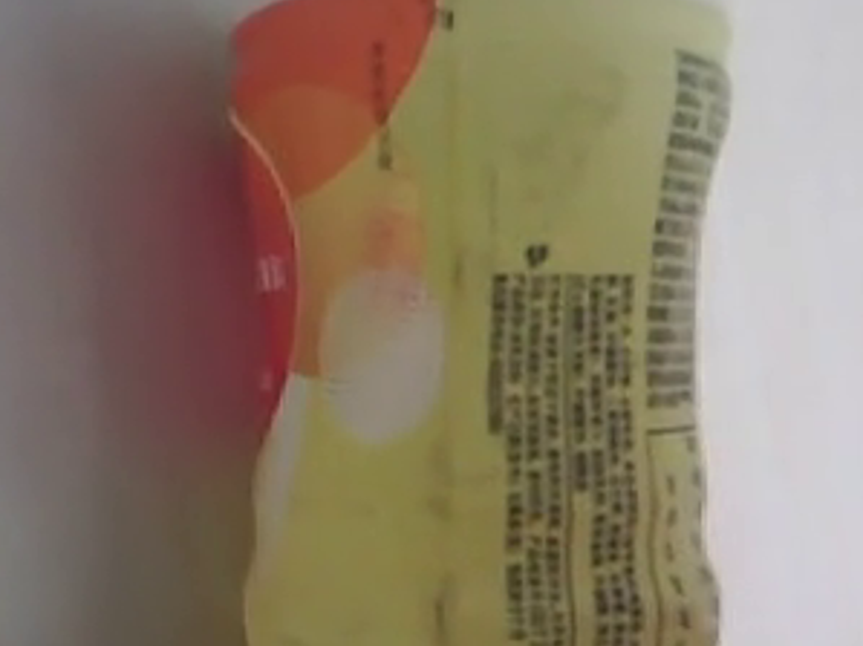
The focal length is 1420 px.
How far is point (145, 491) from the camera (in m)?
0.187
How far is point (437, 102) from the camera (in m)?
0.157
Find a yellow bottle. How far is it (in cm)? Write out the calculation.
Position in the image: (486, 514)
Opposite edges: (252, 553), (705, 553)
Span in pixels = 705 - 252 = 453 px
True span ≈ 5.6 cm
Distance from the camera = focal length * true span / span in pixels = 1420 * 5.6 / 453 = 17.6 cm
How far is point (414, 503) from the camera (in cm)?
16.1
